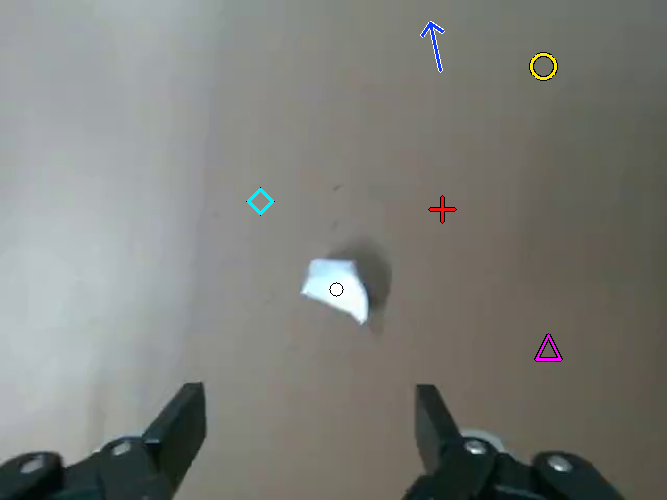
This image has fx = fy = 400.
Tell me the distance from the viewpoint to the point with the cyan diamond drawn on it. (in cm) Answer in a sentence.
In camera coordinates, the point with the cyan diamond drawn on it has a depth of 40.0 centimeters.
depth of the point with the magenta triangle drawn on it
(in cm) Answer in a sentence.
The camera is separated from the point with the magenta triangle drawn on it by 41.0 centimeters.
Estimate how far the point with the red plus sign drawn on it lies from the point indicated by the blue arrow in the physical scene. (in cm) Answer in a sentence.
The point with the red plus sign drawn on it lies at a distance from the point indicated by the blue arrow of about 18.0 centimeters.
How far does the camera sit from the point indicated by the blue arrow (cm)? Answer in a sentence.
Along the camera's viewing axis, the point indicated by the blue arrow is 38.6 centimeters out.
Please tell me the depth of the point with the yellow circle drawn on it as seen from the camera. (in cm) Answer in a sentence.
The photo places the point with the yellow circle drawn on it at a depth of 38.9 centimeters.
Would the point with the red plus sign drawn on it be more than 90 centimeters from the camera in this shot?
No.
